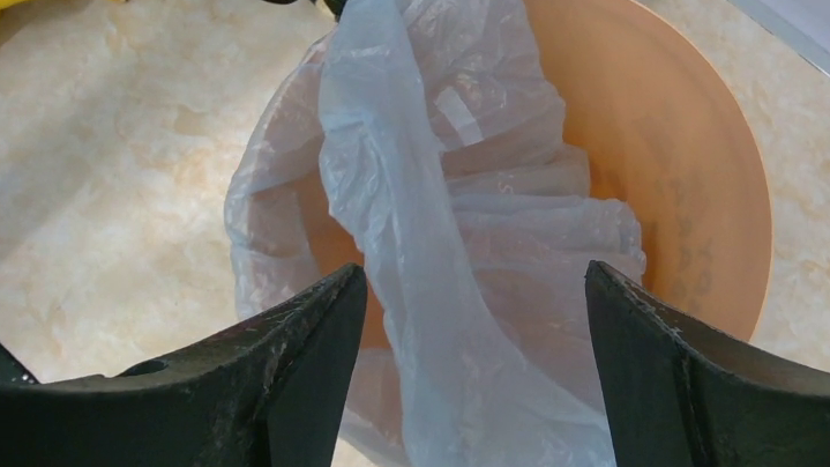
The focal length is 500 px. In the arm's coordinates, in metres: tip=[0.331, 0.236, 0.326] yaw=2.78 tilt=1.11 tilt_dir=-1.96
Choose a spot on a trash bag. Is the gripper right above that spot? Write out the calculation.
Trash bag: pixel (421, 145)
Going straight down, the gripper lands at: (471, 282)
Error right in the image ≈ -0.019 m
Error up in the image ≈ 0.052 m
Image right, in the arm's axes = (cos(yaw), sin(yaw)) = (cos(2.78), sin(2.78)) = (-0.935, 0.354)
Image up, in the arm's axes = (-sin(yaw), cos(yaw)) = (-0.354, -0.935)
Move = error right * image right + error up * image up = -0.019 * (-0.935, 0.354) + 0.052 * (-0.354, -0.935) = (-0.001, -0.055) m
Goal = tip + move = (0.331, 0.236) + (-0.001, -0.055) = (0.330, 0.181) m
Distance to move = sqrt((-0.001)^2 + (-0.055)^2) = 0.055 m
Lined up (within 0.02 m)? 0.055 >= 0.02, so no
